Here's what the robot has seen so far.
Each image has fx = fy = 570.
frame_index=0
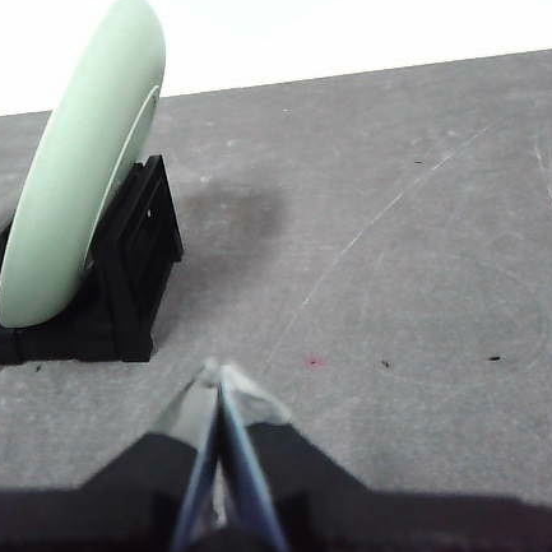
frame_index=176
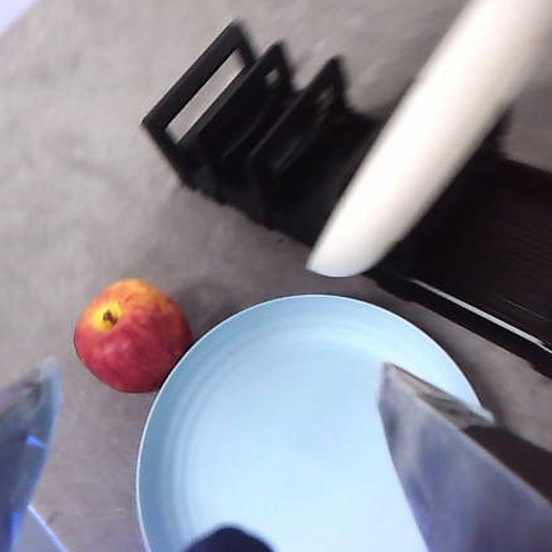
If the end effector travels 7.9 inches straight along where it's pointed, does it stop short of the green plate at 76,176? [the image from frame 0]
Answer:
nope
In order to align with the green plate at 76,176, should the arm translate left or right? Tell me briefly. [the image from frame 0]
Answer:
The green plate at 76,176? left.
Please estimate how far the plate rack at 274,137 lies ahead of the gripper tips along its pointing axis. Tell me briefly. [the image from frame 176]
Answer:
11 inches more.
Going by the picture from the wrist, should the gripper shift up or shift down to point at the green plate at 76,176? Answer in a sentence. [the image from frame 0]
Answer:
Move up in the image.
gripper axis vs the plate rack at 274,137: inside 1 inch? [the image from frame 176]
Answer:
nope
